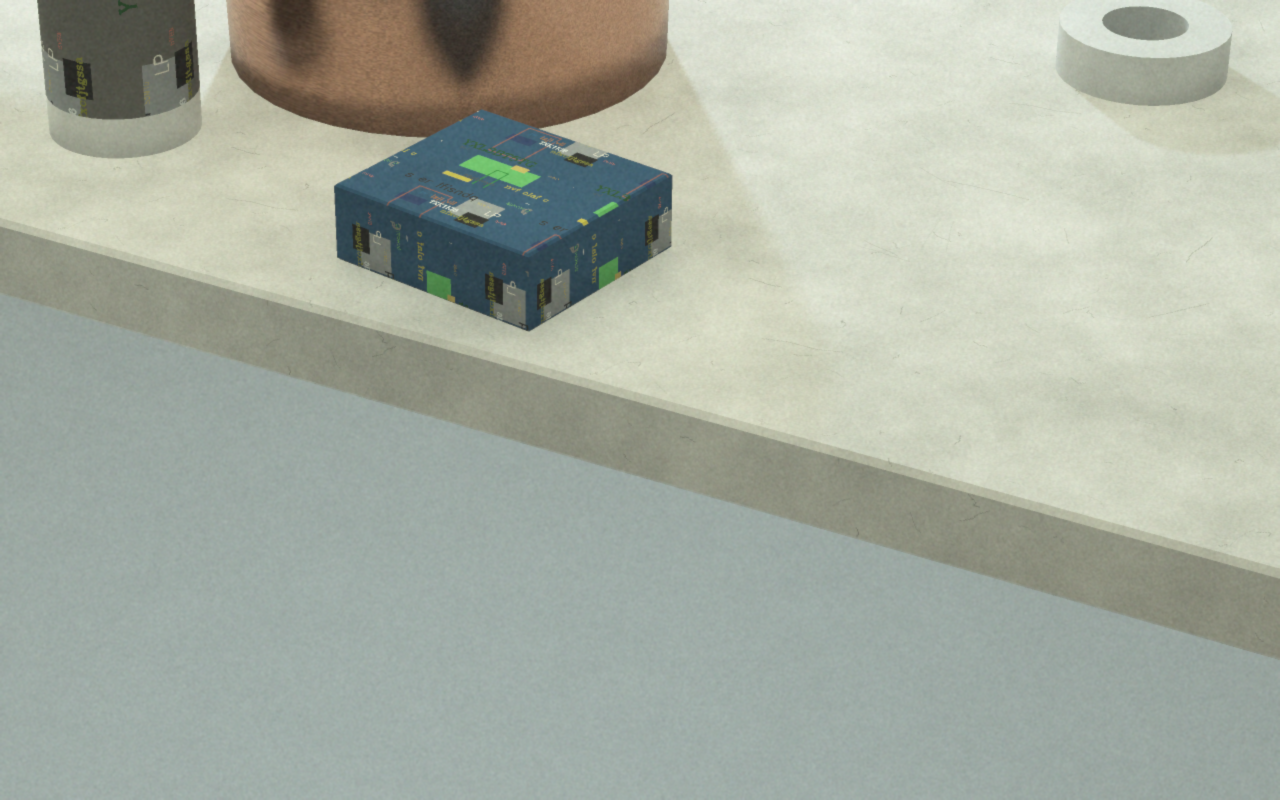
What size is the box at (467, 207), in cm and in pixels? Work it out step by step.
Physical size ≈ 9.6 cm
Edges: (361, 171), (638, 265)
Apparent size = √((638 − 361)² + (265 − 171)²) = 293 px
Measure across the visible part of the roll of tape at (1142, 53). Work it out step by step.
Physical size ≈ 6.3 cm
Edges: (1056, 53), (1229, 53)
Apparent size = 1229 − 1056 = 173 px
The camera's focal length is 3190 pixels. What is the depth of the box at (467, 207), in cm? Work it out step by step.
Distance = focal length × physical size ÷ apparent size = 3190 × 9.6 ÷ 293 = 104.5 cm
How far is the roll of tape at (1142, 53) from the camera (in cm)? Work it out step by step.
Distance = focal length × physical size ÷ apparent size = 3190 × 6.3 ÷ 173 = 116.2 cm
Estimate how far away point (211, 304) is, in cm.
104.4
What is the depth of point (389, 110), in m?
1.130
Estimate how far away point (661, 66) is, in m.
1.189
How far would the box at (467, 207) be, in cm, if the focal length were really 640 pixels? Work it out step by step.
Distance = focal length × physical size ÷ apparent size = 640 × 9.6 ÷ 293 = 21.0 cm
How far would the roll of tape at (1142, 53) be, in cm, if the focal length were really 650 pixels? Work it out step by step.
Distance = focal length × physical size ÷ apparent size = 650 × 6.3 ÷ 173 = 23.7 cm
